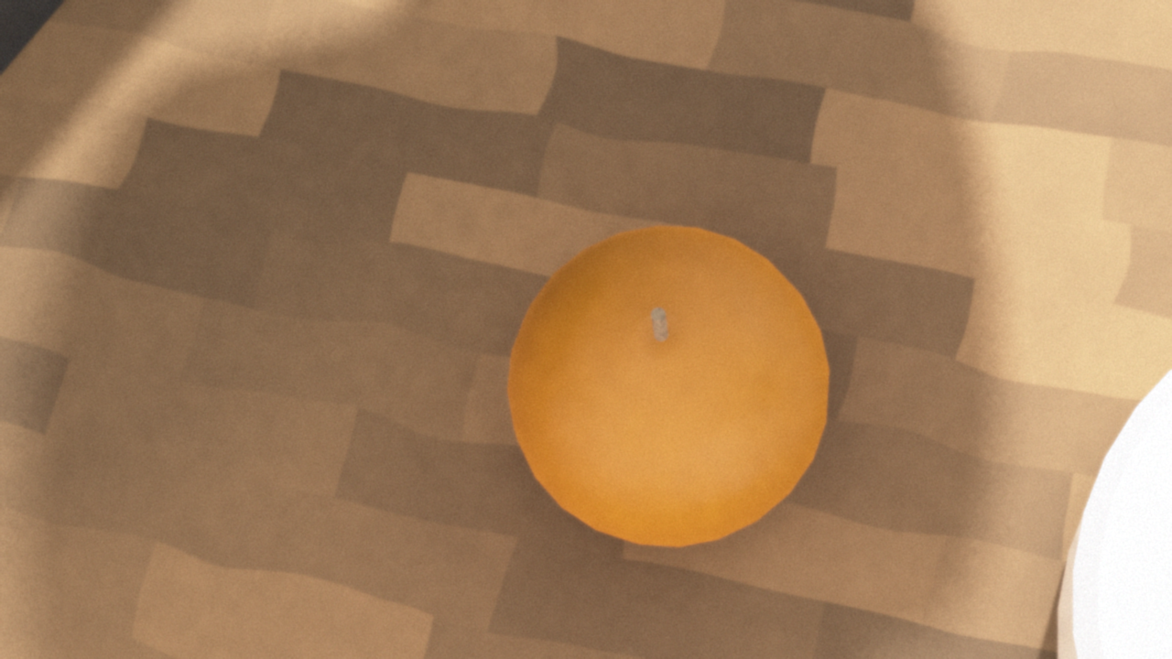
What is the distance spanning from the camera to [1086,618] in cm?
43.2

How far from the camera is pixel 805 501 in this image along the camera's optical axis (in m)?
0.478

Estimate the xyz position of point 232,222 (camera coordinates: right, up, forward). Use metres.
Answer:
(-0.073, 0.022, 0.508)

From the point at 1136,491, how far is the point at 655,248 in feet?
0.317

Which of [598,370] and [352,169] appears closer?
[598,370]

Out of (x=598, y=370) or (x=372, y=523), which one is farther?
(x=372, y=523)

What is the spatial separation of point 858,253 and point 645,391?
8.2 cm

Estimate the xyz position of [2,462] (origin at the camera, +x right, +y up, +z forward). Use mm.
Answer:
(-118, -27, 494)

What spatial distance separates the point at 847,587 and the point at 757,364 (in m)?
0.060

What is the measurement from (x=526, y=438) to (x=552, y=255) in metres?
0.063

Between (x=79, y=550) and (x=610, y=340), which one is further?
(x=79, y=550)

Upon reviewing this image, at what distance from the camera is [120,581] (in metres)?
0.483

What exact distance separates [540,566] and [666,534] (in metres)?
0.041

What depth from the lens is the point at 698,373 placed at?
0.431 metres

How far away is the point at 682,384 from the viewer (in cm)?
43.1

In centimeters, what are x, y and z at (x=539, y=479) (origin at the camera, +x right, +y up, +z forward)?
(-0.9, -2.8, 45.5)

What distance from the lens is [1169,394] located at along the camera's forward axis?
44.4 centimetres

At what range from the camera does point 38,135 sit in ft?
1.703

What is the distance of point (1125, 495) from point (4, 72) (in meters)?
0.253

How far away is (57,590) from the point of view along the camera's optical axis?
0.483m

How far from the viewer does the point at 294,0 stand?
1.725ft
